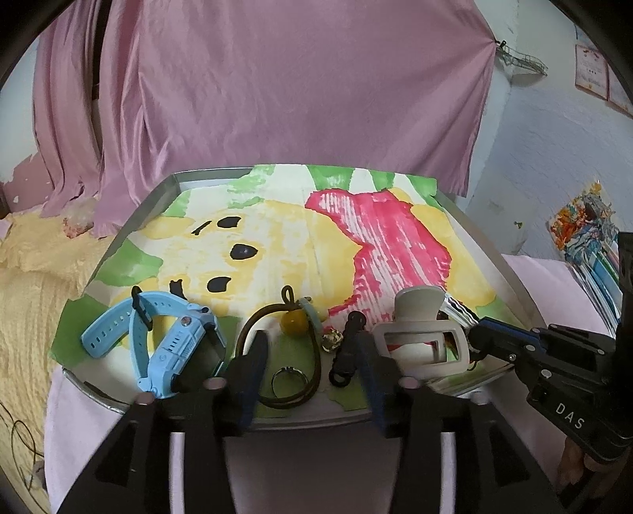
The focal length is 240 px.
<question>A hand reaching in from which edge of the photo is less likely to knock the black clip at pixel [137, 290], right or left?</question>
<answer>Right</answer>
<question>To group a napkin with the black clip, which side of the photo, right or left, should it be placed on?</question>
<answer>Left</answer>
<question>An arrow drawn on the photo from the yellow bead at pixel [293, 322] to the blue watch points which way horizontally, right or left?</question>
<answer>Left</answer>
<question>In a frame centered on the blue watch with image x pointing right, is the x coordinate of the yellow bead at pixel [293, 322] negative or positive?</question>
<answer>Positive</answer>
